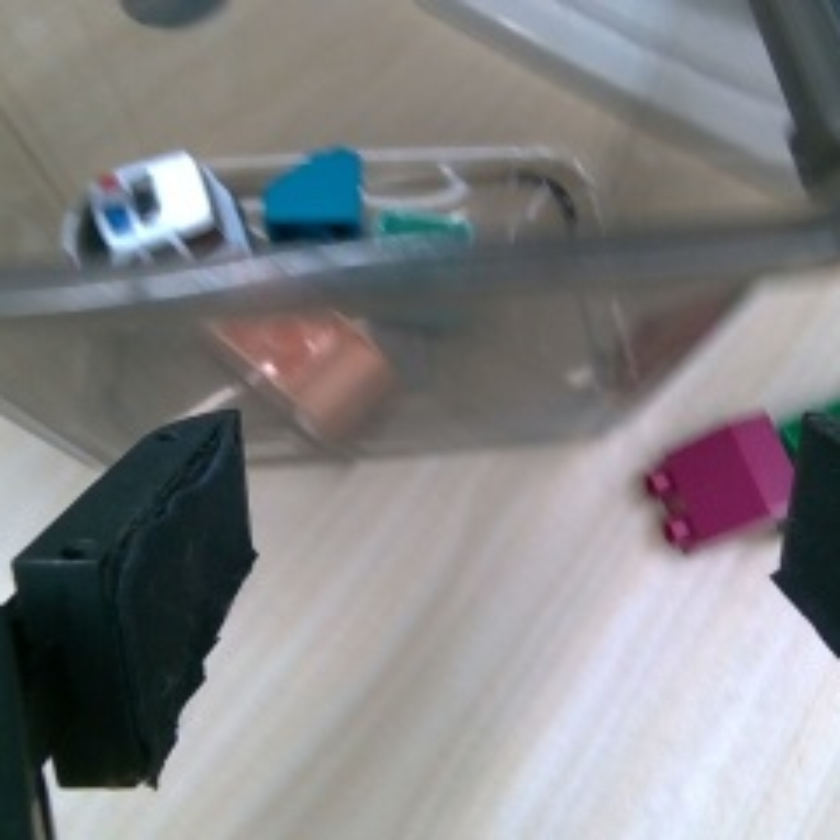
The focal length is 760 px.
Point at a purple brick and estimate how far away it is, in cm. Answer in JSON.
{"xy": [722, 481], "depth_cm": 22.7}
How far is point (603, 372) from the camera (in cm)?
21.4
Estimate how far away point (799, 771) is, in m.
0.22
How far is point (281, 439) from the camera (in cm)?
23.4
